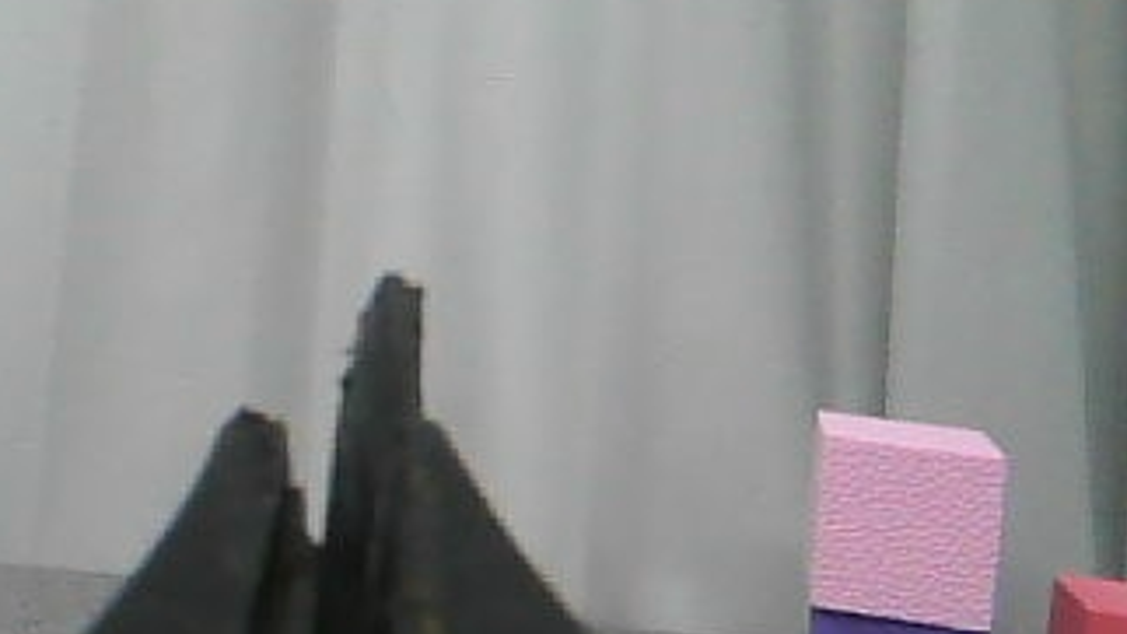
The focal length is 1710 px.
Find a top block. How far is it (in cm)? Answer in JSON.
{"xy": [911, 492], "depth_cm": 59.5}
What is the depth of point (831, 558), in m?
0.602
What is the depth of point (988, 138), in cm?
75.8
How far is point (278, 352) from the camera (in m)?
0.788
